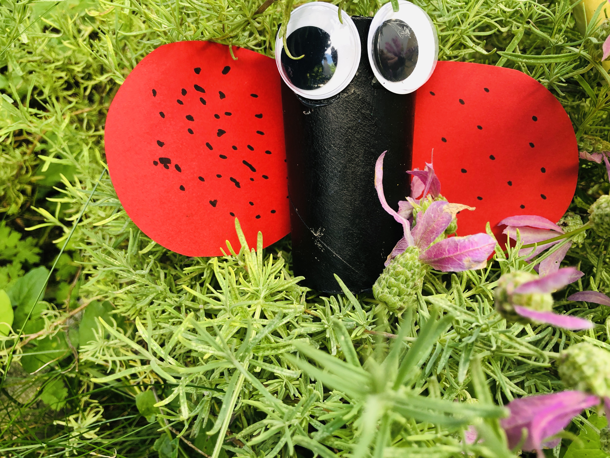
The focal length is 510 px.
Which is farther out, the pink petal near column 543, row 416 or the black painted cardboard tube? The black painted cardboard tube
dist the pink petal near column 543, row 416 to the lavender flower head near column 425, row 247, in centimeters? 6.9 cm
Give me the range from the camera to the red construction paper near column 202, row 153. Measure in centimeters. 19.9 cm
If I'm looking through this camera, how far away is the spot at column 413, row 239, in centimeters? 17.6 cm
Estimate the camera's range to the lavender flower head near column 425, row 247. Measure in centimeters. 17.3 cm
What's the depth to the dried petal near column 385, row 203, in centimeters? 17.9 cm
Depth reading at the spot at column 356, row 198, in centimeters? 18.7 cm
